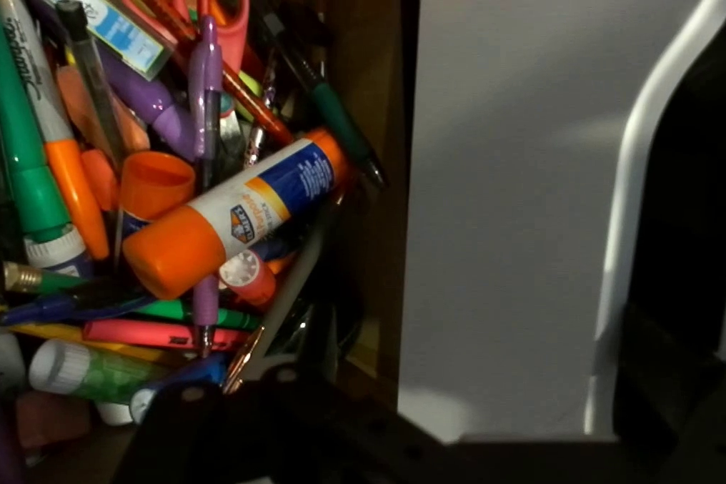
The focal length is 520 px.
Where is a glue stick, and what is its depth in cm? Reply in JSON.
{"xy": [204, 233], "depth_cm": 19.2}
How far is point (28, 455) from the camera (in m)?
0.21
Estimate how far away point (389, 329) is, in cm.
26.3
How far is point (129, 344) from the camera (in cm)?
22.5
